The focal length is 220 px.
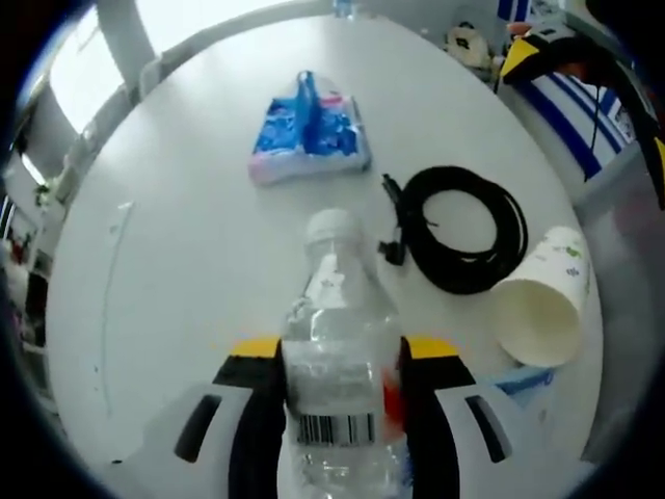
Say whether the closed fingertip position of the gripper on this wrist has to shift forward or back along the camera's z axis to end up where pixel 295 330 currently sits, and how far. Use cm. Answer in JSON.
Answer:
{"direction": "back", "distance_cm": 3.6}

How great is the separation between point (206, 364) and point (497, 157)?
32.8cm

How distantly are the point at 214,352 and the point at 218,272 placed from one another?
6.1 centimetres

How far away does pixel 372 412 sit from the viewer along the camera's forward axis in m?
0.064

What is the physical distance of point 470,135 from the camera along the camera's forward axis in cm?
19.7

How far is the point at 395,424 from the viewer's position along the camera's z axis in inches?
2.58

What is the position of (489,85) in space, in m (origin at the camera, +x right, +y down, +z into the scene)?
(1.098, -1.173, 1.027)

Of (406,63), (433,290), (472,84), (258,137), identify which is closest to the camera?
(433,290)

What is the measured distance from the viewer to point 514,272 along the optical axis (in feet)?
0.311

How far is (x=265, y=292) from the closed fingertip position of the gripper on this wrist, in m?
0.054

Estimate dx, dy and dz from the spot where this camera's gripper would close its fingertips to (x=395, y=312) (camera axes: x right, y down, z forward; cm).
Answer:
(3.6, -0.9, 0.4)

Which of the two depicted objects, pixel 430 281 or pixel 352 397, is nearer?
pixel 352 397

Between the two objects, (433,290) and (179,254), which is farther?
(179,254)

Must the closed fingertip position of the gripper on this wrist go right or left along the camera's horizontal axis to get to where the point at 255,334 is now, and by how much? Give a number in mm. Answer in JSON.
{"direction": "left", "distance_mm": 54}

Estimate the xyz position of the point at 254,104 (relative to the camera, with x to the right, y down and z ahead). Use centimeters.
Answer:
(-12.5, -20.0, 25.1)

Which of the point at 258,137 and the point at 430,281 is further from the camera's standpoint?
the point at 258,137

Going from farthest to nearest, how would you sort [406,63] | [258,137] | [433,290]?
[406,63], [258,137], [433,290]

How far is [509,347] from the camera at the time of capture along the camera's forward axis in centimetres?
10.6

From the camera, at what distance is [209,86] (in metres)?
0.334

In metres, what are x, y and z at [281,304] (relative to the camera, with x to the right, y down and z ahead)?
(-0.039, 0.039, 0.137)

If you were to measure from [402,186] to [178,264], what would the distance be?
0.203 meters

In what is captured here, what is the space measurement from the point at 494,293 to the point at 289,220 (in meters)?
0.148

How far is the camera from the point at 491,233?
14.6cm

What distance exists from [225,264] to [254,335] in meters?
0.058

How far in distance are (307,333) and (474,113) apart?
0.316 m

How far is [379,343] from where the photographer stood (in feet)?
0.264

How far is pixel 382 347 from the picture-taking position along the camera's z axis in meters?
0.080
